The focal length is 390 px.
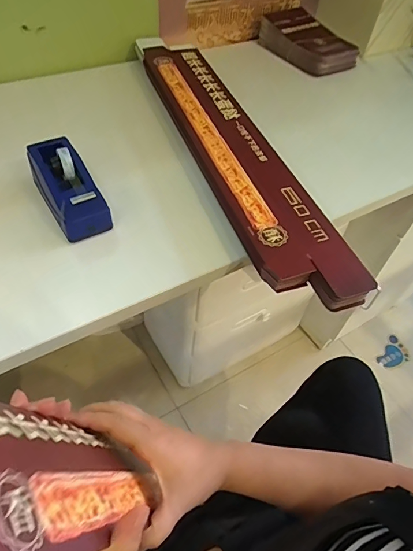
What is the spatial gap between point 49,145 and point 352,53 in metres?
0.743

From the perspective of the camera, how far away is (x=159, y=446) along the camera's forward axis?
0.363 meters

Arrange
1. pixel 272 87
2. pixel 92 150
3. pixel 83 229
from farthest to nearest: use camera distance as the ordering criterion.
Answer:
pixel 272 87
pixel 92 150
pixel 83 229

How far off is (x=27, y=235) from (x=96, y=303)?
0.486 feet

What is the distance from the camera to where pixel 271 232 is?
0.519 m

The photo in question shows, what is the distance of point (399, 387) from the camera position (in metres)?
1.509

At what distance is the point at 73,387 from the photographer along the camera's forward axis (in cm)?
121.2

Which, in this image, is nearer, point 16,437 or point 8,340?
point 16,437

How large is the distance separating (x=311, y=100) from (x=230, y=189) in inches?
23.67

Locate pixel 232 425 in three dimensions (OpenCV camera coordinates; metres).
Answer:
(0.077, 0.446, 1.172)

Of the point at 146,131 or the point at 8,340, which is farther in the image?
the point at 146,131

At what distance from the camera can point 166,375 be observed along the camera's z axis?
125.5 cm

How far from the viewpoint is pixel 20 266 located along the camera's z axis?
0.502 meters

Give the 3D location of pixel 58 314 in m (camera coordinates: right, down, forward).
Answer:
(-0.175, 0.046, 0.465)

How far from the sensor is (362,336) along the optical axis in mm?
1373

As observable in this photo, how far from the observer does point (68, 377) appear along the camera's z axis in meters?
1.225

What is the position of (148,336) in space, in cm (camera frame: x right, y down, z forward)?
(-19.7, 20.7, 134.4)

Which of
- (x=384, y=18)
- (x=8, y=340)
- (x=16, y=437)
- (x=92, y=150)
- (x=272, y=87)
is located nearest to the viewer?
(x=16, y=437)

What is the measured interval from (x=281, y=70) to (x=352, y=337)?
0.880 m

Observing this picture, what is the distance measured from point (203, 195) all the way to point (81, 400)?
2.740 ft

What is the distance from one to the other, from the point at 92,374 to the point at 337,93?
1.061 metres

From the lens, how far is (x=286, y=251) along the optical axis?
0.502 m
